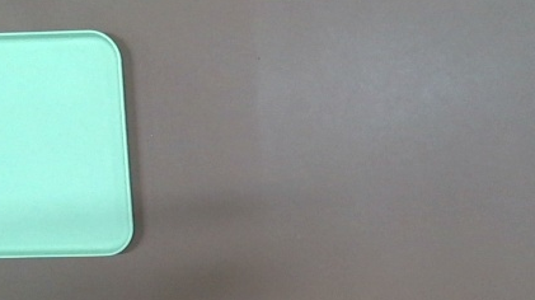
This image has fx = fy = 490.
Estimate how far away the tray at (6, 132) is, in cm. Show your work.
True size ~ 26.5 cm
Opposite edges: (4, 35), (9, 256)
Apparent size = sqrt((9 - 4)**2 + (256 - 35)**2) = 221 px
Depth = focal length * true size / apparent size = 490 * 26.5 / 221 = 58.8 cm
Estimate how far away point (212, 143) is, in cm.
58.9
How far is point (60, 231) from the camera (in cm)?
60.3
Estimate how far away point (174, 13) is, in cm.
56.7
